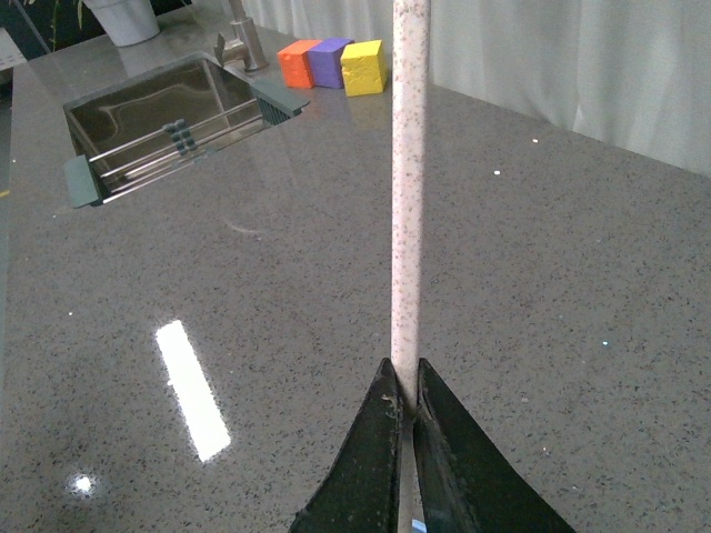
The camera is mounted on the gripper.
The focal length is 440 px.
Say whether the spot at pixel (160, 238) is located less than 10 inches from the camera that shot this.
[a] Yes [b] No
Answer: b
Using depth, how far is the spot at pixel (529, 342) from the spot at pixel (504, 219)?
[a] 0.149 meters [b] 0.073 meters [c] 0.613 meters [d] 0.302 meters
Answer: a
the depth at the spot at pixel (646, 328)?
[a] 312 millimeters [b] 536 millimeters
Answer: a
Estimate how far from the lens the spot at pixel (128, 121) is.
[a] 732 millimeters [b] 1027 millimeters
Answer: b
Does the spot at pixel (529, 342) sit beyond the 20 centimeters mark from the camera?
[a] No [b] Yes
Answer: b
